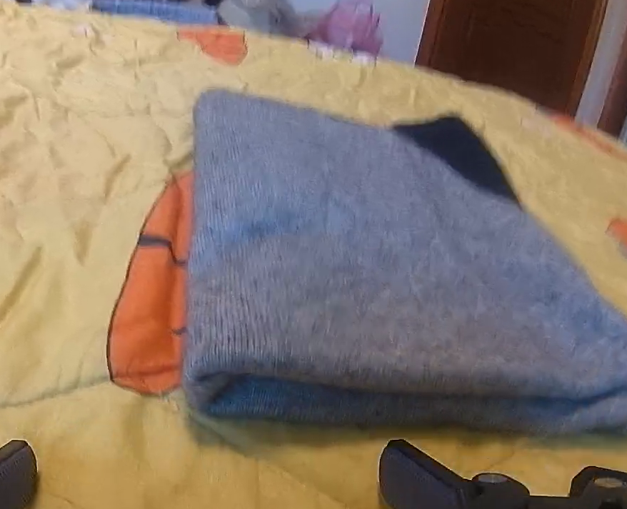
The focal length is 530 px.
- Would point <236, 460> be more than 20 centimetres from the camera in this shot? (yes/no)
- no
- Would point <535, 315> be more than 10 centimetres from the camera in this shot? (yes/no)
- yes
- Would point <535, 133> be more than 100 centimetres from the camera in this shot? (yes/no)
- no
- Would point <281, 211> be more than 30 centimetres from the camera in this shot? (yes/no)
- no
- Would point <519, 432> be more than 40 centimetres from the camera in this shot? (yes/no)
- no
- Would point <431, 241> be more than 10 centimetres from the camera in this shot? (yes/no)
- yes
